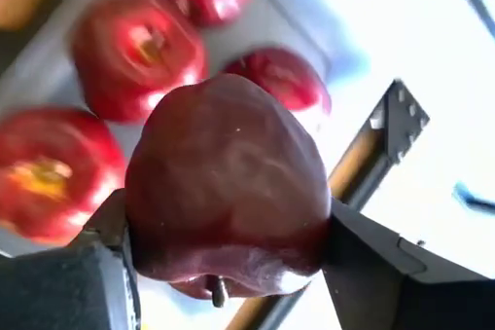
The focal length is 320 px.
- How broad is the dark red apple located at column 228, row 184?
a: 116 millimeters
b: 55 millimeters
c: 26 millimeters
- b: 55 millimeters
